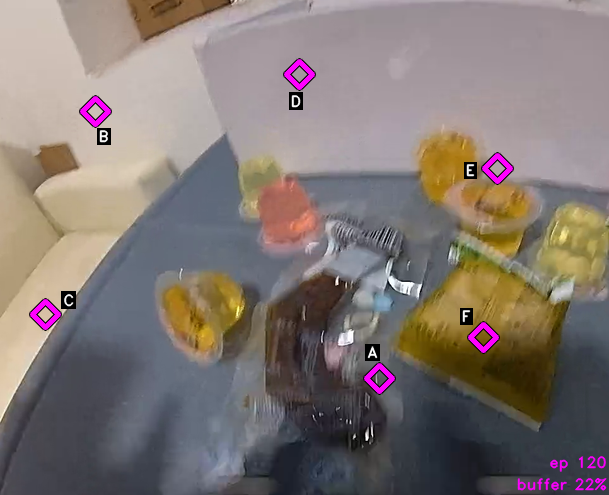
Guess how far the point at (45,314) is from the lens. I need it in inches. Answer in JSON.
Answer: {"result_in": 29.9}
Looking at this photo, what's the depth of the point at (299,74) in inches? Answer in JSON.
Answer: {"result_in": 8.9}
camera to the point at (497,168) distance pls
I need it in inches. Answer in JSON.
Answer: {"result_in": 8.6}
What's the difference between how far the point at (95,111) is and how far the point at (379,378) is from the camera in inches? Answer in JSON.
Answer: {"result_in": 25.7}
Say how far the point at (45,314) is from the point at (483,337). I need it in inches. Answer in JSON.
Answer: {"result_in": 36.8}
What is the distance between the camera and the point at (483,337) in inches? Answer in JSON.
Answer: {"result_in": 5.2}
